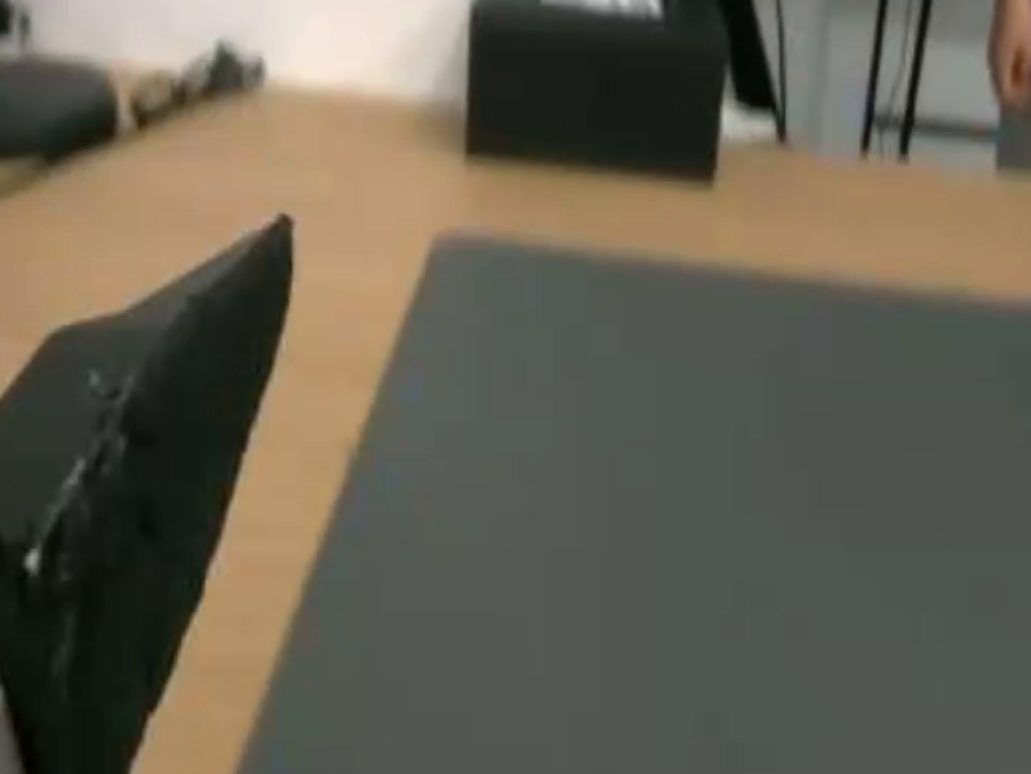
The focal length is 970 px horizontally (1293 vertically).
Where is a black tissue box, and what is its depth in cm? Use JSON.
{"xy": [571, 84], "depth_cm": 74.9}
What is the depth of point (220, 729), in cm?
33.3
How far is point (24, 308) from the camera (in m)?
0.530
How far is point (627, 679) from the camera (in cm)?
35.9
